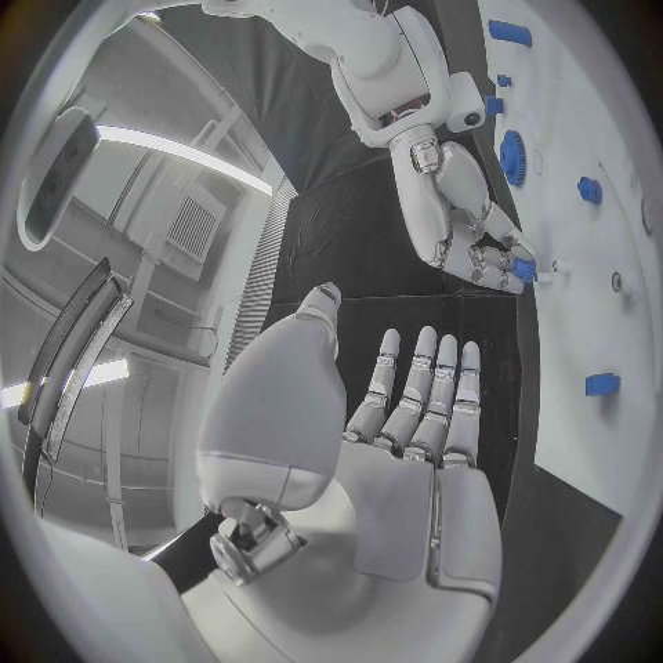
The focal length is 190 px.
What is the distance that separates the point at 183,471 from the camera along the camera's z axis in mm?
1451

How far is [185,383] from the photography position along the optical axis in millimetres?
1764

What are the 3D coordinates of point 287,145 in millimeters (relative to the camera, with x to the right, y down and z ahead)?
(-343, -1096, 1074)

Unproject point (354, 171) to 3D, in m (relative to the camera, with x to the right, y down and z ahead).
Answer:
(0.132, -0.900, 1.108)

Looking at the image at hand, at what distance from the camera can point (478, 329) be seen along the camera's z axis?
0.534 meters

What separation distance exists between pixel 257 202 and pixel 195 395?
1884 mm

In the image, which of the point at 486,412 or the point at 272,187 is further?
the point at 272,187

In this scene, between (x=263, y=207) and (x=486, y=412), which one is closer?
(x=486, y=412)

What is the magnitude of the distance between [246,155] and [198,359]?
2164 millimetres

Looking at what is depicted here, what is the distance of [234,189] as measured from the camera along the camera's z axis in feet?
6.734

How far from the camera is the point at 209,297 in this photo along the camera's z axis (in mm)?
1935

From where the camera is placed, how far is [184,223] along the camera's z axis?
1.564m

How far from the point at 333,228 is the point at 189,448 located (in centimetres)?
213.8

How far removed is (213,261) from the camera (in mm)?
1989

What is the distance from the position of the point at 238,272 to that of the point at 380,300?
153.5 centimetres

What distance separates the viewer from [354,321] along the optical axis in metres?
0.839

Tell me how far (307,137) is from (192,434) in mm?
2344

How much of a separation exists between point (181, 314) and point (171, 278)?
358 millimetres

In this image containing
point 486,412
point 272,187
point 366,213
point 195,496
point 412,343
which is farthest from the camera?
point 272,187

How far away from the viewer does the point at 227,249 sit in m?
2.019

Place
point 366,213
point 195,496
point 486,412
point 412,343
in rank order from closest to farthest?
point 486,412
point 412,343
point 366,213
point 195,496

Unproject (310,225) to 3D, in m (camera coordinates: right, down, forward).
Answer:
(-0.174, -0.602, 1.206)
